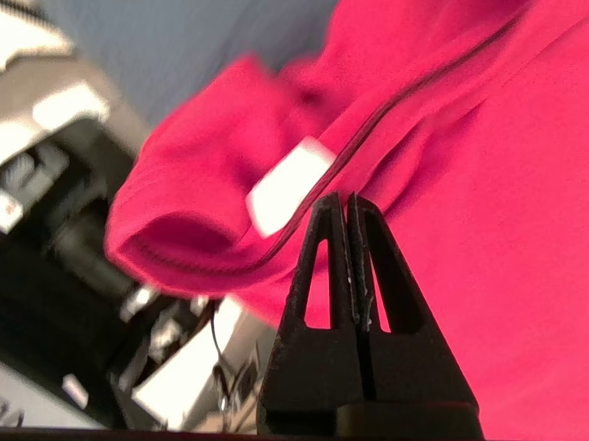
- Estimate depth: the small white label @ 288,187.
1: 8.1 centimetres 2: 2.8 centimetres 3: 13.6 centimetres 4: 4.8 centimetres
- 3
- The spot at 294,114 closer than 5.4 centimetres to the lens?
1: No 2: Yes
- 1
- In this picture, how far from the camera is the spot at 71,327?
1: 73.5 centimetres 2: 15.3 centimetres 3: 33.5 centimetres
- 3
